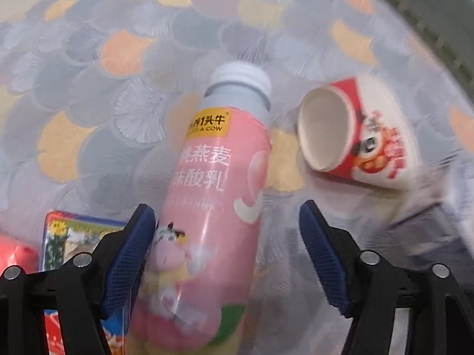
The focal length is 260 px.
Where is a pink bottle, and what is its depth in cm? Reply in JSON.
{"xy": [212, 217], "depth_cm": 10.1}
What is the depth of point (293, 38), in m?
0.21
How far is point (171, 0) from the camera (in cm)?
23.3
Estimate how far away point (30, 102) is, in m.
0.17
